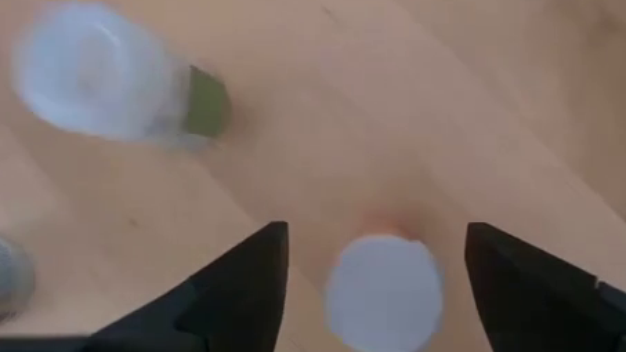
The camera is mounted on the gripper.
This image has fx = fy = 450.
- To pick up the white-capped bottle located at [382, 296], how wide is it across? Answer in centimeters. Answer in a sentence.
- A gripper closing on the white-capped bottle located at [382, 296] needs an opening of about 2.6 centimeters.
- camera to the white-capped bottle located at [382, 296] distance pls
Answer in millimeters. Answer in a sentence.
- The white-capped bottle located at [382, 296] sits 96 millimeters from the camera.
